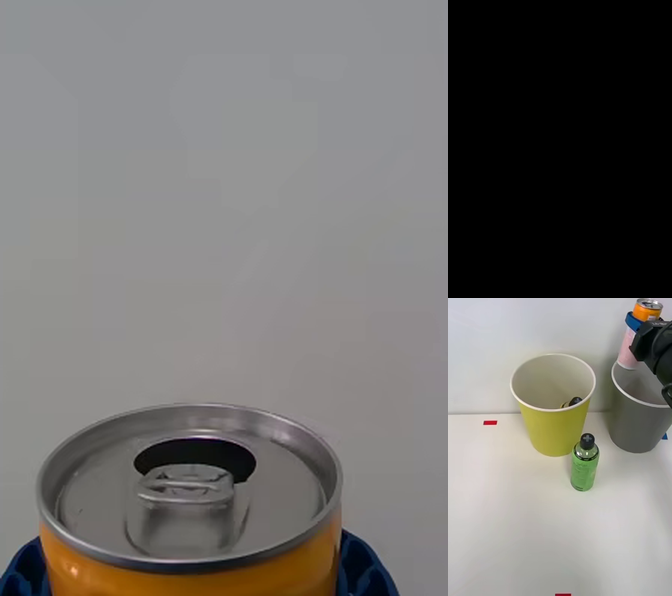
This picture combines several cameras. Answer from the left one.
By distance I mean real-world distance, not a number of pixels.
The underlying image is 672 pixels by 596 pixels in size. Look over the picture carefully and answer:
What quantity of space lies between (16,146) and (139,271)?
0.051 m

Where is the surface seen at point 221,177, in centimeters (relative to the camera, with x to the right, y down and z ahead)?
(-0.1, -3.3, 16.7)

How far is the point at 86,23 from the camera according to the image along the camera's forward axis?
6.39 inches

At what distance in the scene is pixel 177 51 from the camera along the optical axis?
162mm

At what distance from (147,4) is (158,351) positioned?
9.7 cm

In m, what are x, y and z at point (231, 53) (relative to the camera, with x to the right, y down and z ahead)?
(0.002, -0.065, 0.161)

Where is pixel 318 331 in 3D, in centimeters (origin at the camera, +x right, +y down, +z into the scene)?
(2.8, 1.0, 17.5)

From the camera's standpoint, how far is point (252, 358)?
7.05 inches

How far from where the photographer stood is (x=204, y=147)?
16.6cm

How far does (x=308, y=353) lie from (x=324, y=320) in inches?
0.44

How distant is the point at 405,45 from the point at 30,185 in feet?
0.358

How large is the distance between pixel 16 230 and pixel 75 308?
30 millimetres

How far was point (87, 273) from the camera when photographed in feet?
0.587

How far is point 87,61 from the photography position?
0.164m

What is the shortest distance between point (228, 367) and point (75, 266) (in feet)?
0.184

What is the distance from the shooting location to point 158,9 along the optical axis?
160mm

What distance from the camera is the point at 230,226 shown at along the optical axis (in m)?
0.170

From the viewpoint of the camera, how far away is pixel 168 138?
16.6 centimetres
